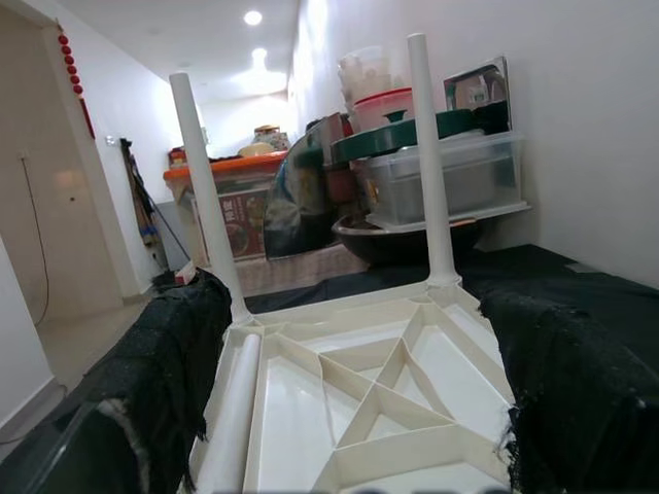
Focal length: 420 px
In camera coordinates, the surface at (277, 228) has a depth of 115 cm.
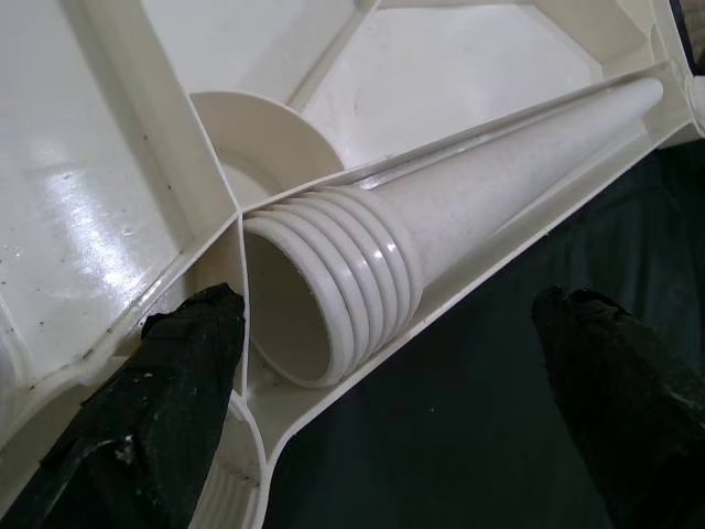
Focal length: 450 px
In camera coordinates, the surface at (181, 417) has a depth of 7 cm.
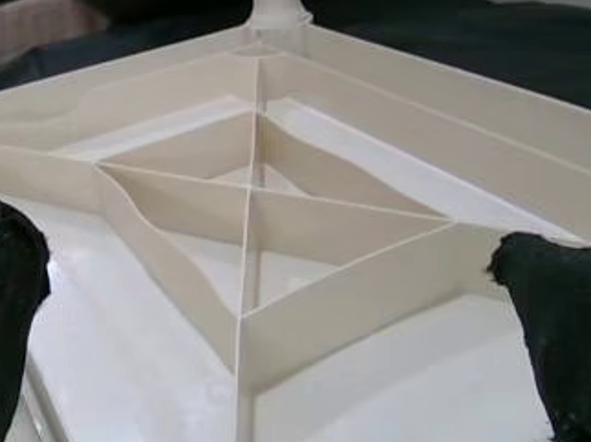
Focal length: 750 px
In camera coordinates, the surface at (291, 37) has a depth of 57 cm.
